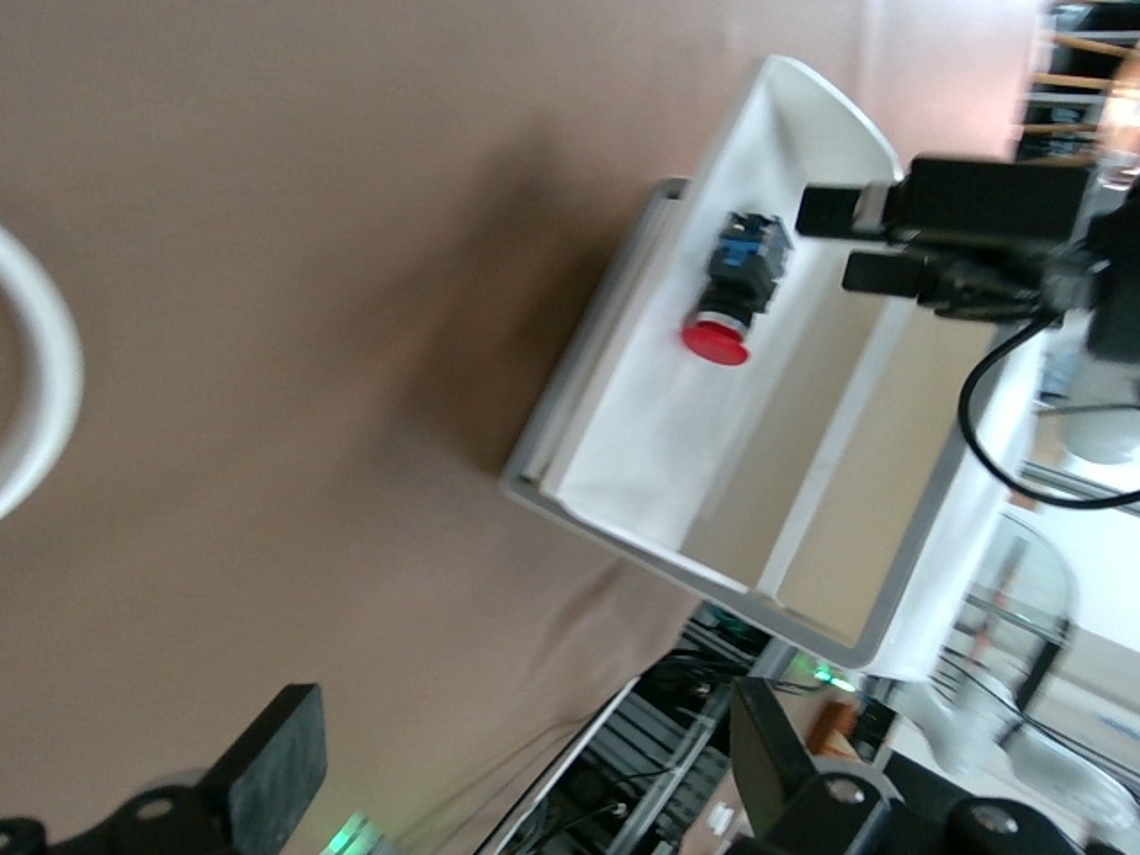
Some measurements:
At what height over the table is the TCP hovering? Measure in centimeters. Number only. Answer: 26.5
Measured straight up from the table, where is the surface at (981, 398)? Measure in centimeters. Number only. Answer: 28.2
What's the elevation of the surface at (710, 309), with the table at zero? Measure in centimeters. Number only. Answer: 13.8
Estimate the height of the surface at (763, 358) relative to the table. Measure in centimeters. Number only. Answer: 14.8
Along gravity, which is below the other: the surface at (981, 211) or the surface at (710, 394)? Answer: surface at (710, 394)
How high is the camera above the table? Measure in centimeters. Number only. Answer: 34.6
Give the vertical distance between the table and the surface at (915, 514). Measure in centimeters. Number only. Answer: 27.5
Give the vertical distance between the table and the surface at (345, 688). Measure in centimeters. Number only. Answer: 0.0
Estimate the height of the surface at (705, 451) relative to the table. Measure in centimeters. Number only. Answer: 14.0
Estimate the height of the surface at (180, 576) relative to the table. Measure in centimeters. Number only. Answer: 0.0
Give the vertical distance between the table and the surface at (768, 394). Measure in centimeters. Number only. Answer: 15.6
